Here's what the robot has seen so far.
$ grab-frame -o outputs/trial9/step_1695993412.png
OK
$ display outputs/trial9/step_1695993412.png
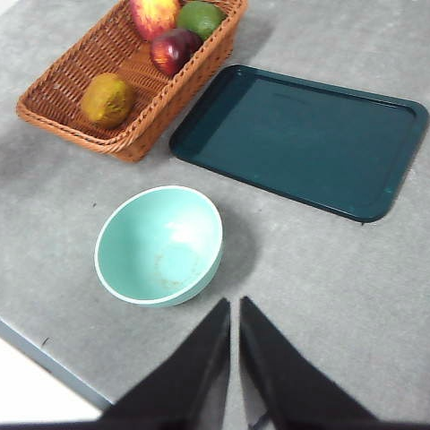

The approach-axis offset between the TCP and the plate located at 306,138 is 35.1 centimetres.
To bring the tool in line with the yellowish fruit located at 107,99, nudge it left.
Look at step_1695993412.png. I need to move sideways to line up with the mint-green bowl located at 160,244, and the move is 7.6 centimetres to the left.
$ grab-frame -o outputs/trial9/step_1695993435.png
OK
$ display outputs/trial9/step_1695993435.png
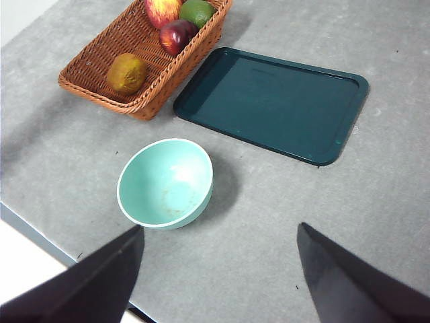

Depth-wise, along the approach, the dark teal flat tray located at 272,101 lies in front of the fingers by 35.4 centimetres.
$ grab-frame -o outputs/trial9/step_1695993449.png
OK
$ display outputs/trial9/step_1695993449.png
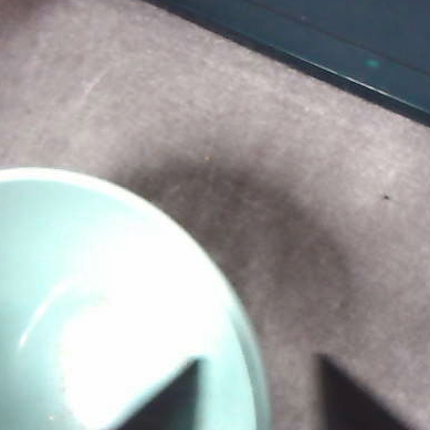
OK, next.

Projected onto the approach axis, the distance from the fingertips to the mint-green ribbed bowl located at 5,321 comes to 4.0 centimetres.
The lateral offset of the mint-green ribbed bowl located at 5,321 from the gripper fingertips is 8.3 centimetres to the left.
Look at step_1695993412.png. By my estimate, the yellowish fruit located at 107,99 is 48.1 centimetres from the camera.
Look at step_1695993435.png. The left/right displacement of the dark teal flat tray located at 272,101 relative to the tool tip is 7.8 centimetres to the right.
